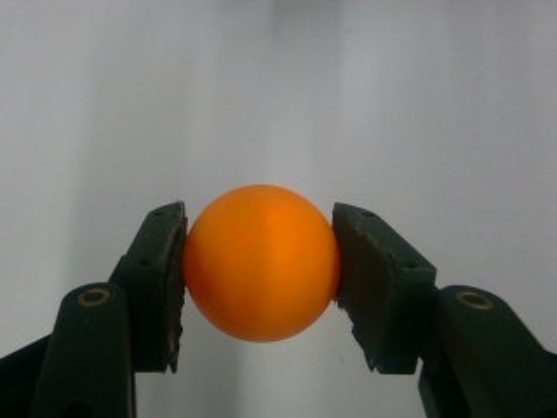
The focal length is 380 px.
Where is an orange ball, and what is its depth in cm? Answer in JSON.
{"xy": [260, 253], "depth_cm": 7.3}
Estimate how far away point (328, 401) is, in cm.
18.9
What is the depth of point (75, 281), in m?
0.221
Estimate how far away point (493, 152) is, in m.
0.201
